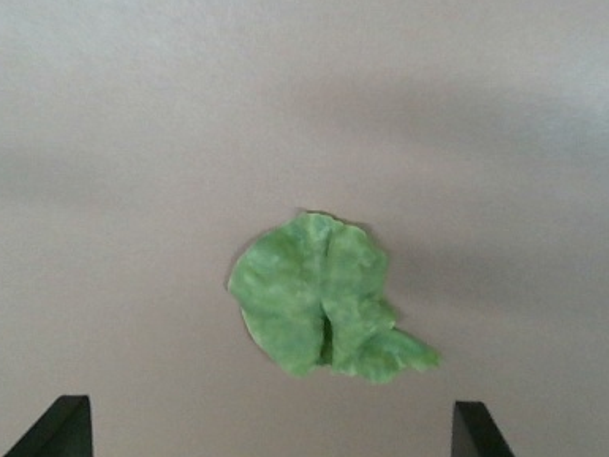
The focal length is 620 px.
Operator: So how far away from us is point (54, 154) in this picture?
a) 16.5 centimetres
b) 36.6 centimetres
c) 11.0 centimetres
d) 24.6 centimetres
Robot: b)
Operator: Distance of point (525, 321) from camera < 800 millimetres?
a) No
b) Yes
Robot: b)
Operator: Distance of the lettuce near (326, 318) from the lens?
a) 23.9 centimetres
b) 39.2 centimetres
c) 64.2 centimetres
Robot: b)
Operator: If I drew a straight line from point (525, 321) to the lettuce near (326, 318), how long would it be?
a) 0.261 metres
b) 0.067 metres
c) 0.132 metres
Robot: c)
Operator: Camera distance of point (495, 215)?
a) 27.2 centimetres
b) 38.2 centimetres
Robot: b)
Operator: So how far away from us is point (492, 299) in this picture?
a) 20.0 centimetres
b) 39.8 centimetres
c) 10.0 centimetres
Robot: b)
